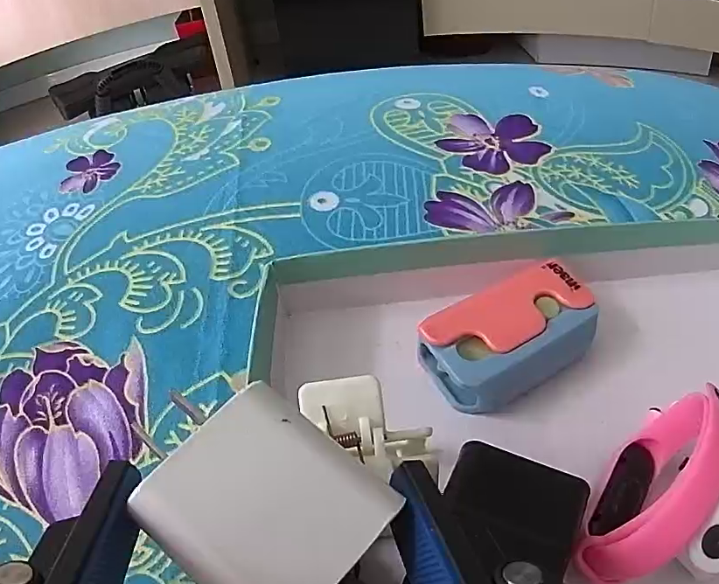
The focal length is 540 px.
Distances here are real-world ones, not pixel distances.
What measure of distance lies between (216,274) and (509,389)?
5.53 inches

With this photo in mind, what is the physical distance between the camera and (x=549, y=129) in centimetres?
30.2

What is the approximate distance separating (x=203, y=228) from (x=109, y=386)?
3.75 inches

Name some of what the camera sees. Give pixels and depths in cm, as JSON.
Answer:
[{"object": "white block", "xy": [268, 517], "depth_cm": 9.4}]

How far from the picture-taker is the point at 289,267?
20.8cm

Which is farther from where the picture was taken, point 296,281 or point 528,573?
point 296,281

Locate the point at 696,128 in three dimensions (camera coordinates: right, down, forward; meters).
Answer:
(0.236, -0.113, 0.304)

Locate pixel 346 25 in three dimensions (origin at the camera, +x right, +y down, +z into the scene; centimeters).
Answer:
(-0.7, -60.5, 111.5)

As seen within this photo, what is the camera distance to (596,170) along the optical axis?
0.909ft

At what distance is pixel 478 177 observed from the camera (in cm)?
27.6

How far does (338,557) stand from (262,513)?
1.7cm

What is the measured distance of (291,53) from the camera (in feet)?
3.77

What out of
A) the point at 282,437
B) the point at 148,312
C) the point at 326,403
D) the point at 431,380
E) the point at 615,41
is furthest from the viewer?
the point at 615,41

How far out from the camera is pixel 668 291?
0.22 m

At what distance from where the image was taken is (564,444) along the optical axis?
0.17 metres

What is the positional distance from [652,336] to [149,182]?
0.893 feet

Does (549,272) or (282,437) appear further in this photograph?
(549,272)

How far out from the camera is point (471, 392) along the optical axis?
177 mm
